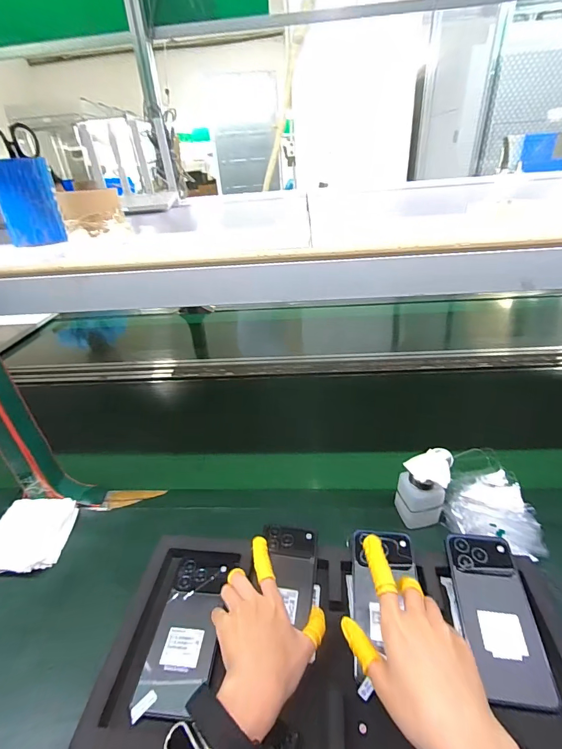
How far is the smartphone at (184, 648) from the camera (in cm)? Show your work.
Edges: (216, 553), (158, 718)
True size parallel to the image plane ≈ 20.3 cm
Size in the image = √((216 − 158)² + (718 − 553)²) = 175 px
Focal length ≈ 360 px
Distance = focal length × true size ÷ size in the image = 360 × 20.3 ÷ 175 = 41.8 cm
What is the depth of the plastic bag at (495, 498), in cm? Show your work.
Edges: (454, 456), (548, 557)
True size parallel to the image plane ≈ 21.3 cm
Size in the image = √((548 − 454)² + (557 − 456)²) = 138 px
Distance = focal length × true size ÷ size in the image = 360 × 21.3 ÷ 138 = 55.6 cm
